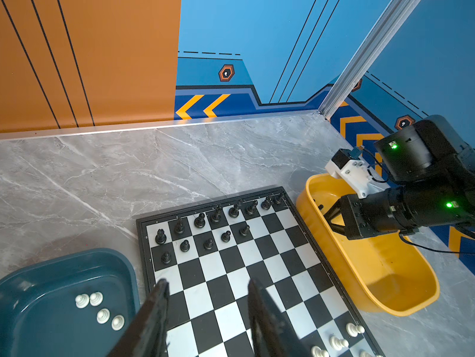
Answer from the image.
In the picture, is moving to the dark teal plastic tray at [25, 319] from the centre a move towards or away from the left edge?
towards

After spinning the image a half circle, would the white pawn at [353, 329] lie left or right of centre?
left

Which side of the dark teal plastic tray at [25, 319] do I nudge, left or right, so it ends up closer to the middle of the image?
left

